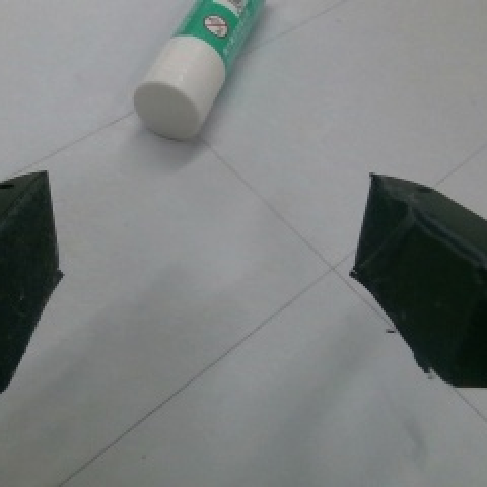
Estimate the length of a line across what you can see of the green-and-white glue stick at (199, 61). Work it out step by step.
True size ≈ 2.4 cm
Edge pixels: (166, 44), (227, 76)
Size in the image = √((227 − 166)² + (76 − 44)²) = 69 px
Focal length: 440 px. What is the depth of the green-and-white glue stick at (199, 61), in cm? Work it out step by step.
Depth = focal length × true size ÷ size in the image = 440 × 2.4 ÷ 69 = 15.3 cm
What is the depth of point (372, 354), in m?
0.126
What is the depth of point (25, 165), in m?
0.157
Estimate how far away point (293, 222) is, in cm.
14.7
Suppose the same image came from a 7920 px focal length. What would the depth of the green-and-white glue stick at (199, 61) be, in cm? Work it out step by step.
Depth = focal length × true size ÷ size in the image = 7920 × 2.4 ÷ 69 = 275.5 cm
